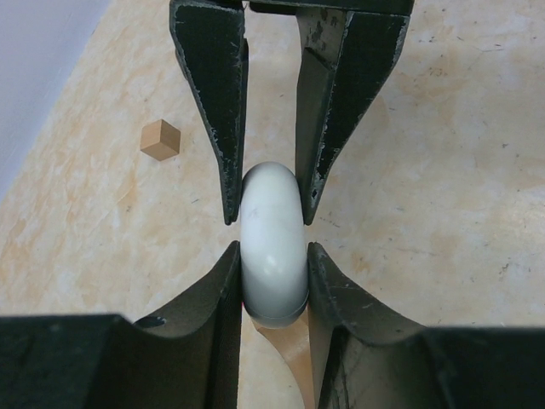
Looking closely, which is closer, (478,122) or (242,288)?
(242,288)

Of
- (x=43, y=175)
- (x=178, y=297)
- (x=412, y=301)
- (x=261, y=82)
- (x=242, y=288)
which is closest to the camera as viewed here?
(x=178, y=297)

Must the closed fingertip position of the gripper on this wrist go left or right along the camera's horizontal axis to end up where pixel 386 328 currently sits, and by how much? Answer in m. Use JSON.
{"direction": "right", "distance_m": 0.019}

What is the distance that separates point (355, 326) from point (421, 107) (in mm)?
204

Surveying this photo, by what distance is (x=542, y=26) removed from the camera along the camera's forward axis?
0.213 m

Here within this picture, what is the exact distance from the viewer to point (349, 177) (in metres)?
0.246

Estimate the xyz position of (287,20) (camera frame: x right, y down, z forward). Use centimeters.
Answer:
(1.3, -16.4, 32.8)

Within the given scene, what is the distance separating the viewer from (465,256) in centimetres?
19.5

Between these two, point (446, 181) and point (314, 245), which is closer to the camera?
point (314, 245)

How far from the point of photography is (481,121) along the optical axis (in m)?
0.214

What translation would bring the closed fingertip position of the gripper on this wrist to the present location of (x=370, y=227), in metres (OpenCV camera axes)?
(0.058, -0.005, 0.078)

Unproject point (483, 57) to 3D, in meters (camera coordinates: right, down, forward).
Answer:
(0.131, -0.092, 0.226)

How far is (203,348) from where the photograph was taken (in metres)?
0.059

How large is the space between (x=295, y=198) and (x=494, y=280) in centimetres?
12.2

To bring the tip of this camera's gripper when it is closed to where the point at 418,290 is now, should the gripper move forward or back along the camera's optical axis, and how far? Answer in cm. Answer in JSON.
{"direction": "forward", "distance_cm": 5.2}

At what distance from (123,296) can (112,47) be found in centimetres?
34.1

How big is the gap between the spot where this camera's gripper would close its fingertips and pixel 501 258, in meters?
0.122

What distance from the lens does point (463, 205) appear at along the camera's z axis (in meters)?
0.204

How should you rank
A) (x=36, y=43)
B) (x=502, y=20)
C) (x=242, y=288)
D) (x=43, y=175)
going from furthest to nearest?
(x=36, y=43), (x=43, y=175), (x=502, y=20), (x=242, y=288)

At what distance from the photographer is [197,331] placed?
6.4 centimetres

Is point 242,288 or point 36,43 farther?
point 36,43

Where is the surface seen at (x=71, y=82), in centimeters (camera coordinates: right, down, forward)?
(-27.9, -17.0, 51.2)

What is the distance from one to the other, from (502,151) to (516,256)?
59 millimetres

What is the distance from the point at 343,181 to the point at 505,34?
134 millimetres

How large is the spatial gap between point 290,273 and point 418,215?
12.4cm

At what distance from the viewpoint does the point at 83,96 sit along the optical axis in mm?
481

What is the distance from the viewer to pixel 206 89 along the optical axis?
11.7cm
